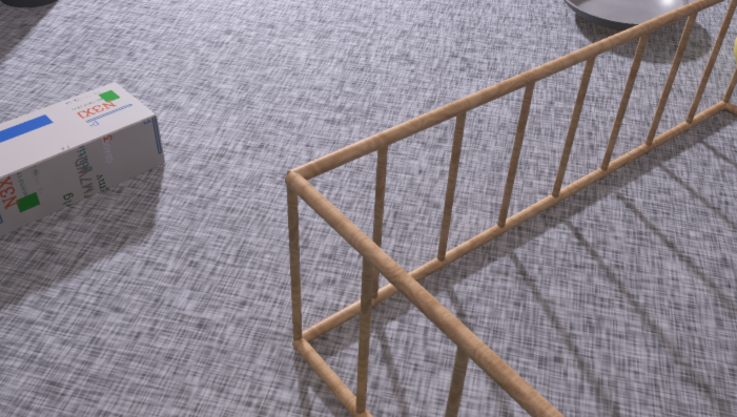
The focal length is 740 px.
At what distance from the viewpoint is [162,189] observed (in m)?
0.46

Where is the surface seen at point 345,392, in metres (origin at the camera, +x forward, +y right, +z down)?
(0.340, -0.011, 0.084)

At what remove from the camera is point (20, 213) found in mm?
419

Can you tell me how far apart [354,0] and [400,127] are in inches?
14.75

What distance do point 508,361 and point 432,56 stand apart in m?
0.30

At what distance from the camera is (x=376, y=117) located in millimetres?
524

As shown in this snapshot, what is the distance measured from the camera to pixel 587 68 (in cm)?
39.4

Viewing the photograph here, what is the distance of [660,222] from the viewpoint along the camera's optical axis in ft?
1.48

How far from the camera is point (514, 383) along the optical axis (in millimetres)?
223

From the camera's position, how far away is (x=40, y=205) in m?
0.43

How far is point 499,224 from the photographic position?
0.43 metres

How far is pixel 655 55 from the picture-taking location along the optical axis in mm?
609

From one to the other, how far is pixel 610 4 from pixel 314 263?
41.7 centimetres

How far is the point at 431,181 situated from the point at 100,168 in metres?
0.20

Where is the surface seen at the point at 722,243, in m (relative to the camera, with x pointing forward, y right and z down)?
(0.437, 0.210, 0.021)

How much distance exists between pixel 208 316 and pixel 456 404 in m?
0.17

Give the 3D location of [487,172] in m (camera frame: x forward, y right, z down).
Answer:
(0.480, 0.077, -0.023)

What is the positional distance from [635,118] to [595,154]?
0.202 feet
